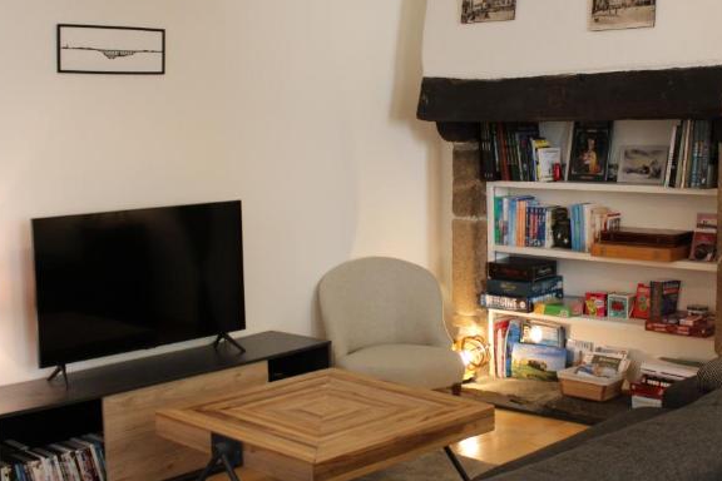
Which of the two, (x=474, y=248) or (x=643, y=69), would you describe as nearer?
(x=643, y=69)

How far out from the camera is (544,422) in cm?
511

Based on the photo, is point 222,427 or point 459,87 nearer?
point 222,427

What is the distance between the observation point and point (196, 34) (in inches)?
190

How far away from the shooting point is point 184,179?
15.9ft

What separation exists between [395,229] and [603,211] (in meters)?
1.15

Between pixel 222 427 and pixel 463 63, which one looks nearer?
pixel 222 427

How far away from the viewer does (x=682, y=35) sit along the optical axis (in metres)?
4.61

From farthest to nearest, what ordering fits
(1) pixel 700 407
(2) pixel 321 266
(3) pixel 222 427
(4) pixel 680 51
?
(2) pixel 321 266 > (4) pixel 680 51 > (3) pixel 222 427 > (1) pixel 700 407

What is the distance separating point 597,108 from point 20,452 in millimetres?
2872

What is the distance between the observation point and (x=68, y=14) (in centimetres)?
439

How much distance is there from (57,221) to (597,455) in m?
2.88

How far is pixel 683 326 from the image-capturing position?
196 inches

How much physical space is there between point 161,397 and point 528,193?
2.39 meters

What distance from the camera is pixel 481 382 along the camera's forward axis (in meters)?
5.65

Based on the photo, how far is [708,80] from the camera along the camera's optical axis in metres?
4.51

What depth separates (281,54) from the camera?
203 inches

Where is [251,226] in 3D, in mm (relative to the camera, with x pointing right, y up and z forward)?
(-524, 70, 5117)

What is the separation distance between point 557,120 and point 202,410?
238 centimetres

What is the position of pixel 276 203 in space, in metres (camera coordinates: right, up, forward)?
(-0.41, 0.18, 5.22)

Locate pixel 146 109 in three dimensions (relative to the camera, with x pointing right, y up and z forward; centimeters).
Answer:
(-94, 57, 467)

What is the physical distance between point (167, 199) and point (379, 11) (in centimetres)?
164

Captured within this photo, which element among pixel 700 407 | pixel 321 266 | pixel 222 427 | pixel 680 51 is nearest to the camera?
pixel 700 407
